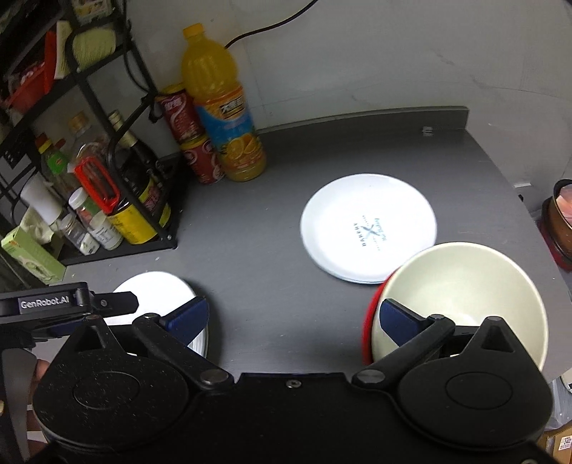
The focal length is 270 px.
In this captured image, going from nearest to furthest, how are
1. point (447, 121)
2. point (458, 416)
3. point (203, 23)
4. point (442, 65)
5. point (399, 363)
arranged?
point (458, 416) < point (399, 363) < point (203, 23) < point (442, 65) < point (447, 121)

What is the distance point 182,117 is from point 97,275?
1.070 ft

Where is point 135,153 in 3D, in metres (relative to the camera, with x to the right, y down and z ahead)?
(-0.254, -0.128, 0.350)

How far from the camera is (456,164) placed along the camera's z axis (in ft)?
1.256

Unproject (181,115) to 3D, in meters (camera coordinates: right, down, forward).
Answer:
(-0.181, -0.189, 0.361)

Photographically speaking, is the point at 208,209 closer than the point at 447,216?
No

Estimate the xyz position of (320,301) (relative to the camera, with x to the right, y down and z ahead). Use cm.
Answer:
(2.9, 7.7, 29.4)

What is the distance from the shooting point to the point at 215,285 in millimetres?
334

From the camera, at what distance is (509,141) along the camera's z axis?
470 mm

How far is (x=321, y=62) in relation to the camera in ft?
1.190

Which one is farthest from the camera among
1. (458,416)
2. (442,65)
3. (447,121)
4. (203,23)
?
(447,121)

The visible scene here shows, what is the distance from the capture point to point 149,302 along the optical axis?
1.034ft

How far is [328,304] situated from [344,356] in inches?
2.51

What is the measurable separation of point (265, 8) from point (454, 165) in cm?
39.7

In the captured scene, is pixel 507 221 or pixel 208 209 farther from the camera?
pixel 208 209

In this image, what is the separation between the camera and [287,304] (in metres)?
0.299

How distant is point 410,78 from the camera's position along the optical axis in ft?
1.248

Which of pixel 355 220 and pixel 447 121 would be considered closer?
pixel 355 220

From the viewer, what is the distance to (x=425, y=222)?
30.0 cm

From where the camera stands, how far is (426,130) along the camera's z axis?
0.439 m

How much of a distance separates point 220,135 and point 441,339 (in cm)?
38.4

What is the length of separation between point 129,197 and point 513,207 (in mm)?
560

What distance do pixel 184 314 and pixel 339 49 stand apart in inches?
16.81
